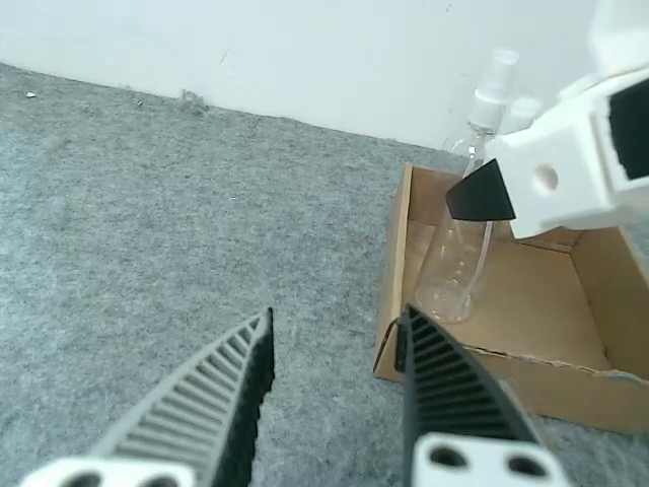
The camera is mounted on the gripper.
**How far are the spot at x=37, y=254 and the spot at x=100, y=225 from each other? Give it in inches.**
1.8in

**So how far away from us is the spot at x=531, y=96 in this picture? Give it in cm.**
44.8cm

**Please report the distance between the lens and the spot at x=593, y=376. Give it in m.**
0.227m

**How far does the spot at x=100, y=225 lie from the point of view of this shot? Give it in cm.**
33.9cm

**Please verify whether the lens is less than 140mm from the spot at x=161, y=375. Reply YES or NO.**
NO

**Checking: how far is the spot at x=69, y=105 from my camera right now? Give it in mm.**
472mm

